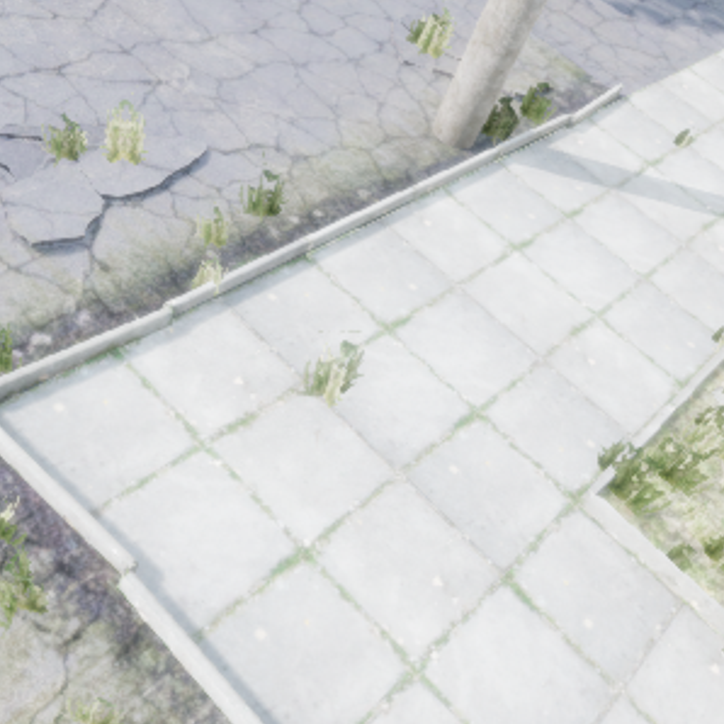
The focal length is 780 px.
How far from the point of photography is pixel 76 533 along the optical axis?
14.7ft

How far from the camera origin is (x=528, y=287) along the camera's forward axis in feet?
24.6

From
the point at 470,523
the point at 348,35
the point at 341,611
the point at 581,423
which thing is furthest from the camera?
the point at 348,35

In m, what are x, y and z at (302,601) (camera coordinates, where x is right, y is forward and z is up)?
(-0.38, 4.68, -1.50)

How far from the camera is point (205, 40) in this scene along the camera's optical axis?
8457 mm

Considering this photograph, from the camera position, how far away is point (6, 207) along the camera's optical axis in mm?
5897

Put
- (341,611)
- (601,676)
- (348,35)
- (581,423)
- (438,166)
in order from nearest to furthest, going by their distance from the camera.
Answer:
(341,611) < (601,676) < (581,423) < (438,166) < (348,35)

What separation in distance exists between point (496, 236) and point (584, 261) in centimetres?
94

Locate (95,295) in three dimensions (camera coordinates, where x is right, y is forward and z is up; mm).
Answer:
(-1999, 5727, 478)

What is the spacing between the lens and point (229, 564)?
468 centimetres

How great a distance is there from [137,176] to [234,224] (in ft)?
3.00

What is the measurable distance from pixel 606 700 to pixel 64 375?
13.7 feet

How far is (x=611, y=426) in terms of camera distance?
663 centimetres

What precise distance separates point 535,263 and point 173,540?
466 centimetres

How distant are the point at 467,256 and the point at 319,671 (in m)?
4.32

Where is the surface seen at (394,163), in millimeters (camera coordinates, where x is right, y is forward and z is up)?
(292, 8099, 1944)

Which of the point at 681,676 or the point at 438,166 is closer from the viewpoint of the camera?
the point at 681,676

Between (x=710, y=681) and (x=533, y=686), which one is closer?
(x=533, y=686)

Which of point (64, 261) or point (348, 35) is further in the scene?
point (348, 35)

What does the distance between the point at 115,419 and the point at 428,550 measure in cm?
230

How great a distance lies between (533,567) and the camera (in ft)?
17.8

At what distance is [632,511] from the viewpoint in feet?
19.9

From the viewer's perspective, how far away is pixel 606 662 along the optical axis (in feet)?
16.8
